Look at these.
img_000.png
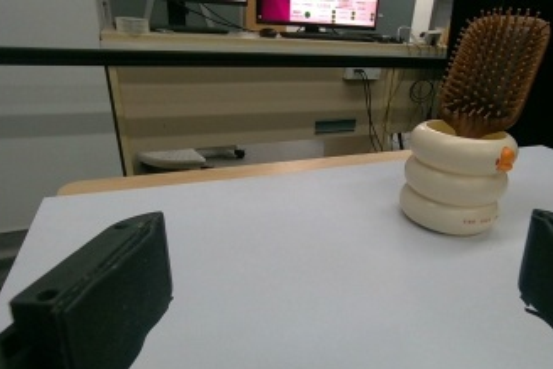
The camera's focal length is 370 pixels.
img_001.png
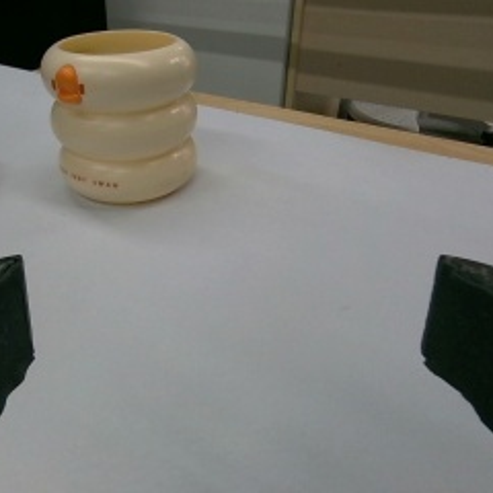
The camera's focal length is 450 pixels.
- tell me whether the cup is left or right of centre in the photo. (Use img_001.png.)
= left
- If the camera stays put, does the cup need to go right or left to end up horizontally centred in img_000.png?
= left
